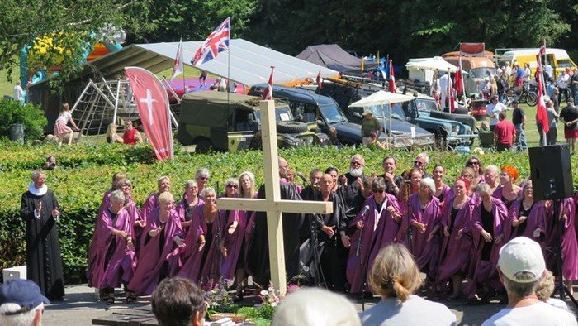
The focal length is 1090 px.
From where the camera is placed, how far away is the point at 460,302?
12453 mm

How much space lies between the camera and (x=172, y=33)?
5984 centimetres

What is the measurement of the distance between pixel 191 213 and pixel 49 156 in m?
6.27

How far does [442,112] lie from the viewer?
31891mm

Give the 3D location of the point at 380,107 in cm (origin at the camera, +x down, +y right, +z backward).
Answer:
(-144, 239, -2866)

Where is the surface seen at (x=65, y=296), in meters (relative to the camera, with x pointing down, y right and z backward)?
(1.68, -2.81, -13.74)

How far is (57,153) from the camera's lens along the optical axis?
21.2 metres

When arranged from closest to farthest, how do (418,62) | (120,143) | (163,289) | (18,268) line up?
(163,289) < (18,268) < (120,143) < (418,62)

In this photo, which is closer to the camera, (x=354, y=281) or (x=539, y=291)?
(x=539, y=291)

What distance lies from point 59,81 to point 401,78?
1072 inches

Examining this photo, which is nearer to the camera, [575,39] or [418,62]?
[418,62]

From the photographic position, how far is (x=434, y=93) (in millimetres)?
37938

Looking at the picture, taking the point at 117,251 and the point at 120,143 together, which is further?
the point at 120,143

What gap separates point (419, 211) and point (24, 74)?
23904 millimetres

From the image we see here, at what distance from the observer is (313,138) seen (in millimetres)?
25141

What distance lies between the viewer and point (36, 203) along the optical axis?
13.3 meters

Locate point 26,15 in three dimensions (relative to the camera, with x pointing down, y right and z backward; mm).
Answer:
(-3049, -5440, -22625)

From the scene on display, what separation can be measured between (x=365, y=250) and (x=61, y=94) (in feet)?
71.8

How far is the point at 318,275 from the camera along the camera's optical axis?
12.2 metres

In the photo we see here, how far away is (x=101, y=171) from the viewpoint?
18.1 m

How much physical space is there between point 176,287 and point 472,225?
7771 mm

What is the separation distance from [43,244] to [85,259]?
1.16 meters

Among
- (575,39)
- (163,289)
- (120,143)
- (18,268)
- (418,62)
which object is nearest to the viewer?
(163,289)
